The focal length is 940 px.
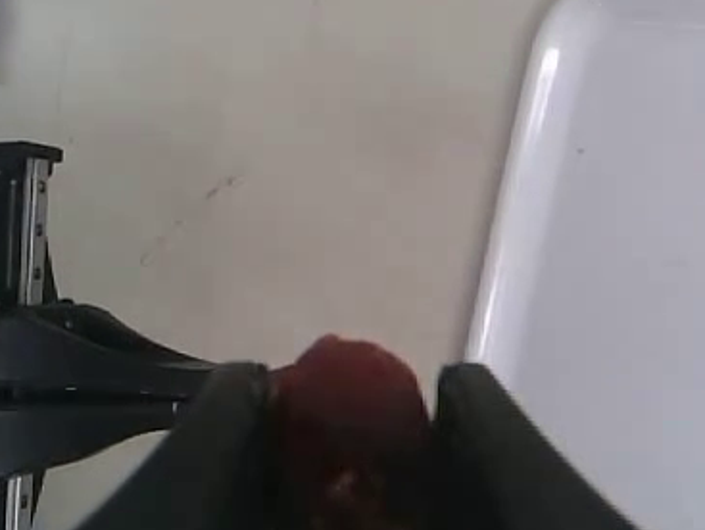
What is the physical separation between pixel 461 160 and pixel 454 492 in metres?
0.301

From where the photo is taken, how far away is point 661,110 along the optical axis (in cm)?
31.1

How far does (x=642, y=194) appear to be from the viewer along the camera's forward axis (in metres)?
0.316

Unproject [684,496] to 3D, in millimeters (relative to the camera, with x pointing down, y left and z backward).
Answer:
(70, -102, -301)

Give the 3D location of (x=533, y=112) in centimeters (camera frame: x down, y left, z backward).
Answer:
(-5.8, -6.9, -35.6)

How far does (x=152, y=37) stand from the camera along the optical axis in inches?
27.30

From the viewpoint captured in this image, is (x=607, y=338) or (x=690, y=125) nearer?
(x=690, y=125)

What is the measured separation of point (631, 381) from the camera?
0.318m

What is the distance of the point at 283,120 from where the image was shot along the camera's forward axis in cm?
52.5

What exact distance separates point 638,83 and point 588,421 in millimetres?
117

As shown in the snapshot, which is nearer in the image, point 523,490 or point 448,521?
point 523,490

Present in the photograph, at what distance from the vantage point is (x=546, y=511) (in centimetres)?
8.5

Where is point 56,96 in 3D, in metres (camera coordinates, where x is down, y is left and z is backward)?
(-0.158, 0.279, -0.884)

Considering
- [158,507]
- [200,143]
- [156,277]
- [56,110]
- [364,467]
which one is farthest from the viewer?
[56,110]

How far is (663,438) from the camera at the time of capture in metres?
0.308

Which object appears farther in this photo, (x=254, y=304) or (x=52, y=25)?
(x=52, y=25)

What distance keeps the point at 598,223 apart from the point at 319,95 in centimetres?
20.8

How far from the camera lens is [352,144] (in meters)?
0.468

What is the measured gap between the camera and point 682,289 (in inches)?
11.91

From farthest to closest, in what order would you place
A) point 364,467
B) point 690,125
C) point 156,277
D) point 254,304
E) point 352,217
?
point 156,277, point 254,304, point 352,217, point 690,125, point 364,467

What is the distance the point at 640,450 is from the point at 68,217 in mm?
630

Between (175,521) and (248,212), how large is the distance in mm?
477

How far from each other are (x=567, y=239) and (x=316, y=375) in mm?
244
